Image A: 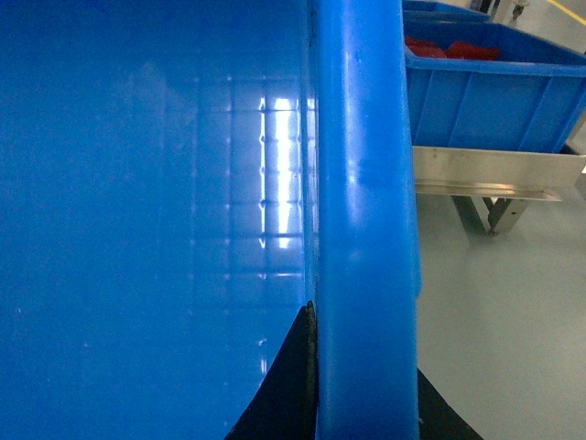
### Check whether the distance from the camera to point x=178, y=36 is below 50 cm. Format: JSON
{"answer": true}

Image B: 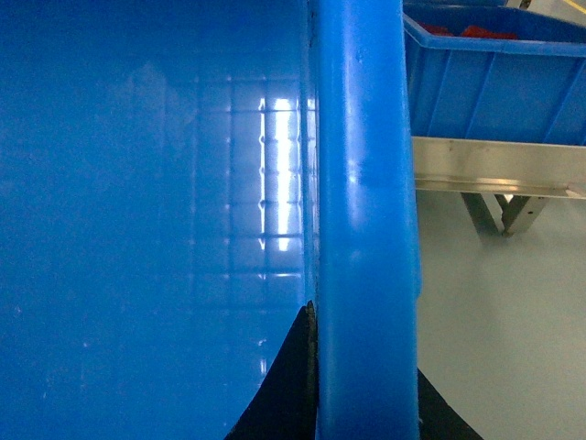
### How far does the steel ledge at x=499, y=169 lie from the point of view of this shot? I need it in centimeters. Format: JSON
{"answer_cm": 66}

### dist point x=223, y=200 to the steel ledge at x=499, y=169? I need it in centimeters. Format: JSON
{"answer_cm": 60}

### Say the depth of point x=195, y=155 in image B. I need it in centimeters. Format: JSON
{"answer_cm": 23}

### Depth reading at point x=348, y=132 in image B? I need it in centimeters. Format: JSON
{"answer_cm": 7}

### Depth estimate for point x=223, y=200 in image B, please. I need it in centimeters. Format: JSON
{"answer_cm": 23}

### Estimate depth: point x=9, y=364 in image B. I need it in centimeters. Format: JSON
{"answer_cm": 22}

